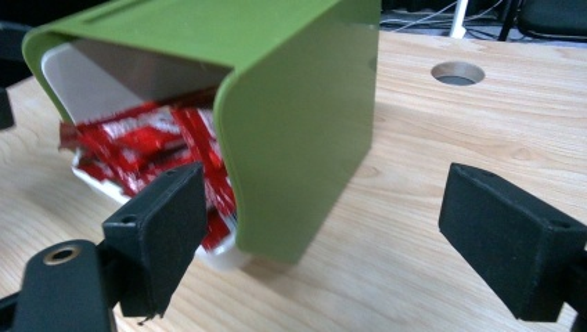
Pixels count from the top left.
From the camera's viewpoint, the closer of point column 536, row 176 and the white drawer at column 68, row 76 is the white drawer at column 68, row 76.
The z-distance from the camera to point column 355, row 64 is 16.7 cm.
Weighing point column 398, row 177 against point column 328, row 255 for camera distance, the nearer is point column 328, row 255.
The estimated depth of point column 272, row 267 from the camera is 18.4 cm.
The camera depth at point column 281, row 255 is 15.9 cm.
The estimated distance from the white drawer at column 68, row 76 to point column 536, row 176 is 30.1 cm.
